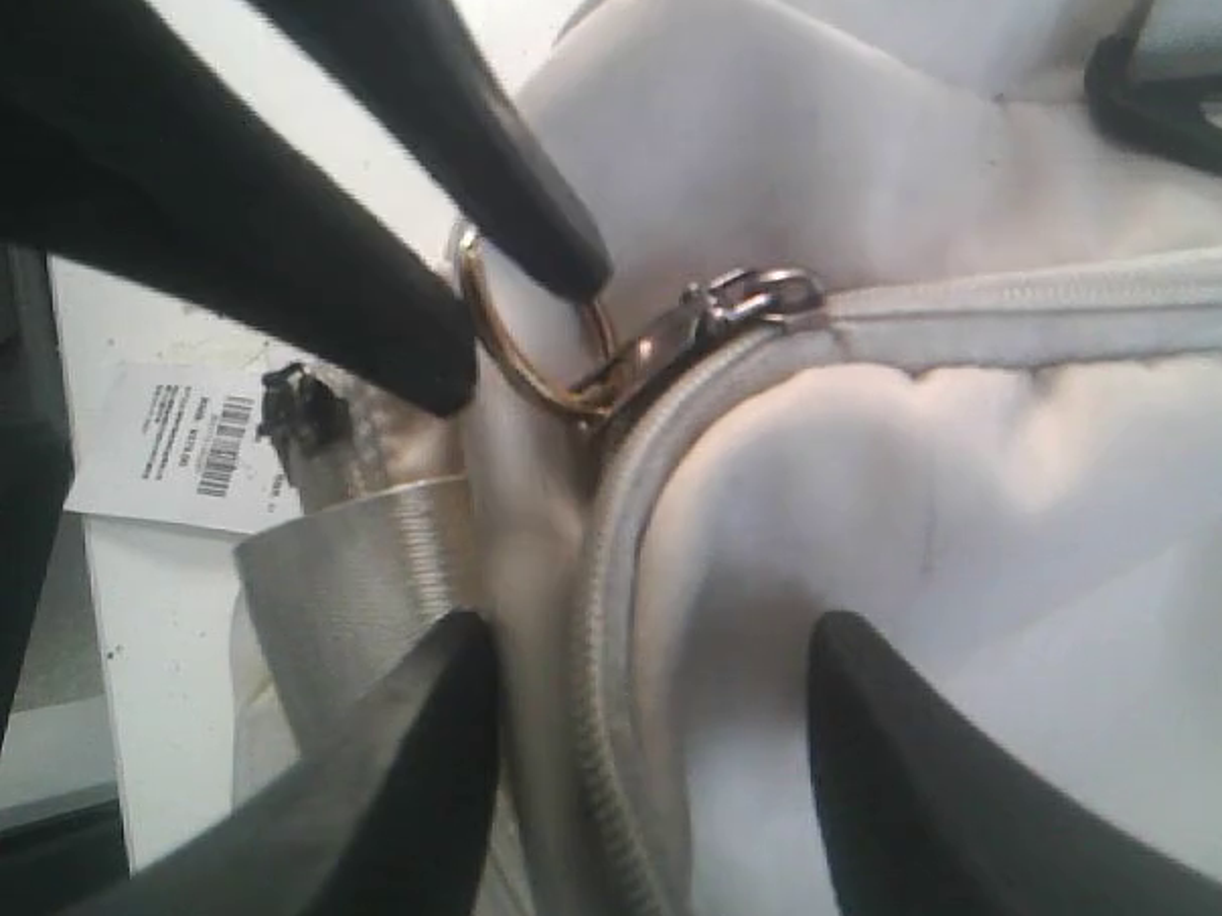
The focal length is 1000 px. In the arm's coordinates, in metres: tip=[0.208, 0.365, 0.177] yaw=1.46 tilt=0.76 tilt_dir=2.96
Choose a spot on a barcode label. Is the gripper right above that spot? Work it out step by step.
Barcode label: pixel (191, 456)
Going straight down, the gripper lands at: (590, 782)
Offset right in the picture ≈ -0.118 m
Offset up in the picture ≈ 0.087 m
Picture right, in the arm's axes = (cos(yaw), sin(yaw)) = (cos(1.46), sin(1.46)) = (0.111, 0.994)
Picture up, in the arm's axes = (-sin(yaw), cos(yaw)) = (-0.994, 0.111)
Move = offset right * picture right + offset up * picture up = -0.118 * (0.111, 0.994) + 0.087 * (-0.994, 0.111) = (-0.100, -0.108) m
Goal = tip + move = (0.208, 0.365) + (-0.100, -0.108) = (0.108, 0.257) m
Distance to move = sqrt((-0.100)^2 + (-0.108)^2) = 0.147 m
Lined up (within 0.02 m)? 0.147 >= 0.02, so no
